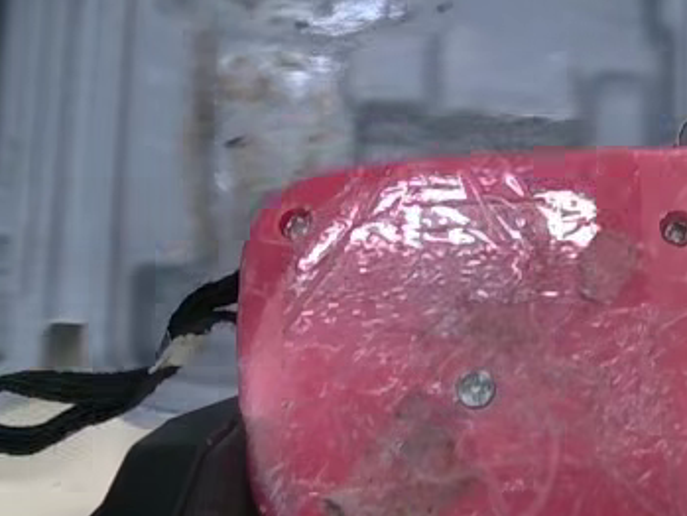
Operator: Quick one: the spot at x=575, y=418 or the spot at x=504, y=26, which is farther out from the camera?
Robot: spot at x=504, y=26
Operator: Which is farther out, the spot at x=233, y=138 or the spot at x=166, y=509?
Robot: spot at x=233, y=138
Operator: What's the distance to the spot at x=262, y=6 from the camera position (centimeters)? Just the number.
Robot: 17.9
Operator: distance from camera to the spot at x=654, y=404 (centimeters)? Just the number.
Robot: 8.3
